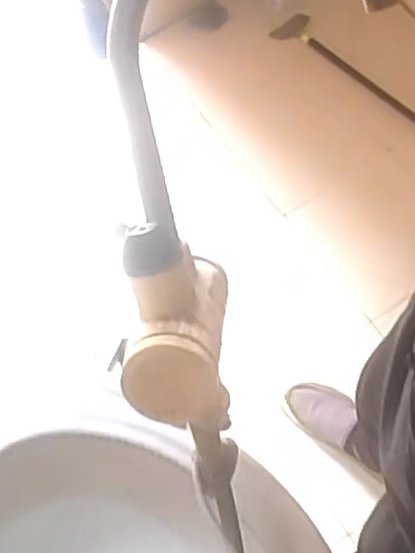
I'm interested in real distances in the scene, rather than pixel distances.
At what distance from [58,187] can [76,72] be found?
0.345 metres

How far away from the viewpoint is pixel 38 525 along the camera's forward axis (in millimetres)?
675

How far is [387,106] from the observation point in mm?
1688

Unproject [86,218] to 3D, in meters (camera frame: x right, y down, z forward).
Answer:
(-0.370, -0.177, 2.079)

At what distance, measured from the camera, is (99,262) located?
2104 mm

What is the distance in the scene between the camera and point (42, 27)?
1.895 m

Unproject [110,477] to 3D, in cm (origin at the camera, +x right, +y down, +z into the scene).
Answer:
(-9.9, 20.4, 69.9)

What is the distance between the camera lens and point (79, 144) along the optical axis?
204.6 cm

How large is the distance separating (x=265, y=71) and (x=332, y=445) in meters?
0.904

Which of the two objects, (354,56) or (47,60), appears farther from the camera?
(47,60)

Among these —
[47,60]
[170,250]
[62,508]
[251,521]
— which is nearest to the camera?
[170,250]

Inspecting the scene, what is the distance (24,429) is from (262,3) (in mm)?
1397

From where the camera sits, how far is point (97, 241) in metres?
2.092

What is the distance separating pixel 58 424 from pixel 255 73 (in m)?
1.252

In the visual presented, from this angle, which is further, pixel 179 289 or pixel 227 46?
pixel 227 46

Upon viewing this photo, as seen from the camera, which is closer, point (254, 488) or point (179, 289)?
point (179, 289)

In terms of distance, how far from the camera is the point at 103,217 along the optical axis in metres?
2.097

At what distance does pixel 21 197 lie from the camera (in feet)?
6.778

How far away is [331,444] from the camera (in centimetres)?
136.8

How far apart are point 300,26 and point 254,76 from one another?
190 mm

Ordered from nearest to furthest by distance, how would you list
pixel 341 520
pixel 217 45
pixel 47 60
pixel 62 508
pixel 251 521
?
1. pixel 251 521
2. pixel 62 508
3. pixel 341 520
4. pixel 217 45
5. pixel 47 60

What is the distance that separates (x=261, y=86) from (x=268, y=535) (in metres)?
1.284

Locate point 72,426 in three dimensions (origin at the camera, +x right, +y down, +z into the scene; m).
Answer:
(-0.128, 0.142, 0.645)
